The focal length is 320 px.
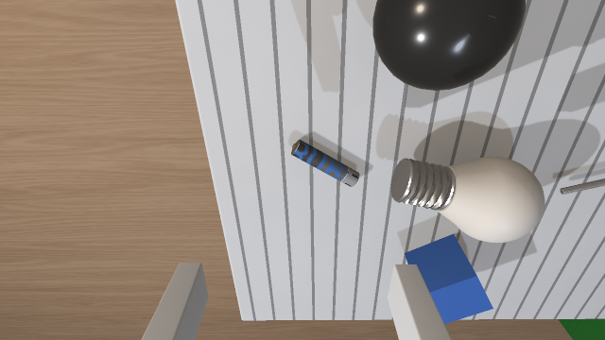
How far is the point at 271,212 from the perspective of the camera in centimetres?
22.4

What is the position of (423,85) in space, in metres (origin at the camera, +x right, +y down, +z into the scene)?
(0.050, -0.035, 0.133)

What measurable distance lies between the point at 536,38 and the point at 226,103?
16.6 centimetres

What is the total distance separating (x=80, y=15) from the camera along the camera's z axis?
88.1 centimetres

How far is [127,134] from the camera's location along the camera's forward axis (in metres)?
1.07

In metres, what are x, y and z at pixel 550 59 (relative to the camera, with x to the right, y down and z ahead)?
(0.130, -0.058, 0.168)

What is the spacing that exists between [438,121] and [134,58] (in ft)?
3.25

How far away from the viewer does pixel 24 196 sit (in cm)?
121.0

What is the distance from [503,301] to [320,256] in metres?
0.16

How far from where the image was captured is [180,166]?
113.1 centimetres

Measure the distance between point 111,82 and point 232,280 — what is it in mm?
931

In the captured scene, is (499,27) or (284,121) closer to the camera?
(499,27)

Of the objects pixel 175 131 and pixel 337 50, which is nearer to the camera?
pixel 337 50

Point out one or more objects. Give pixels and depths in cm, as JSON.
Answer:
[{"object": "ball", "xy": [444, 39], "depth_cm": 11.1}, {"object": "bulb", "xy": [475, 195], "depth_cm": 16.6}, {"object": "battery", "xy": [324, 162], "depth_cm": 19.0}, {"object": "block", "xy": [450, 279], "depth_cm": 20.7}]

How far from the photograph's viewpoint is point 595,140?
0.19 m

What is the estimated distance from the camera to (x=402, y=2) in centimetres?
11.5

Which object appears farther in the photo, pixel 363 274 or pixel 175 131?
pixel 175 131

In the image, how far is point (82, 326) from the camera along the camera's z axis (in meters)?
1.64
